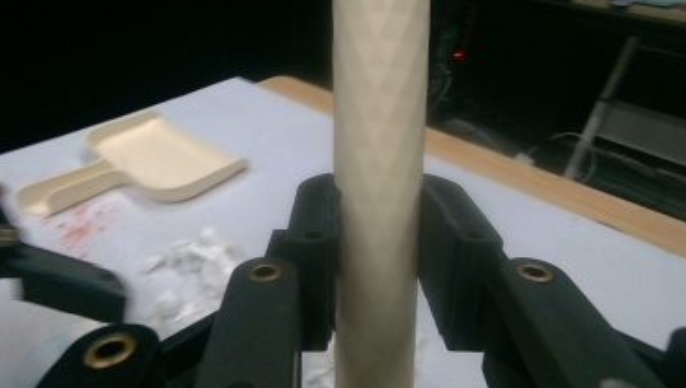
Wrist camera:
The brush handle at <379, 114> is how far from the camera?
0.089 metres
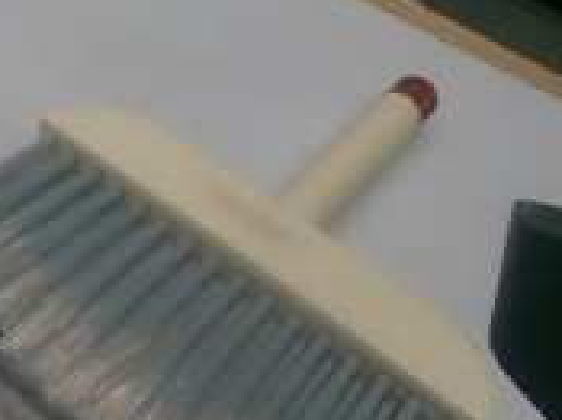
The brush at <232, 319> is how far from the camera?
0.199 metres
